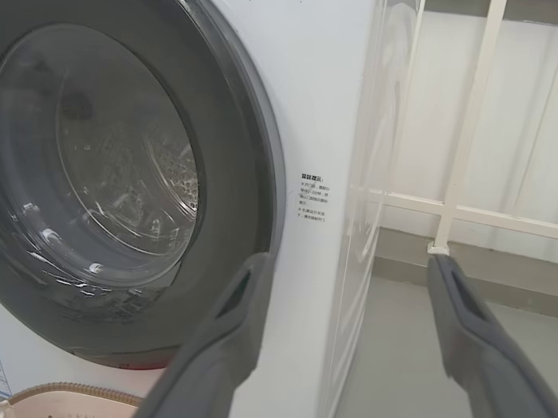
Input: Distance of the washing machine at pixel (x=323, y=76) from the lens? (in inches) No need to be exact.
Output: 14 in
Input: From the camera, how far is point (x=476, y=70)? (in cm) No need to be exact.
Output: 106 cm
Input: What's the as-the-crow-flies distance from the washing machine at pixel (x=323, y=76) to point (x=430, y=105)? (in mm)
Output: 992 mm
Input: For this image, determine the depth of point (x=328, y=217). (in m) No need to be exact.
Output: 0.39 m
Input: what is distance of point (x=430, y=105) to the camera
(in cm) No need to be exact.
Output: 122 cm
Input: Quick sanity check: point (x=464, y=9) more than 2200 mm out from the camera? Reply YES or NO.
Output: NO
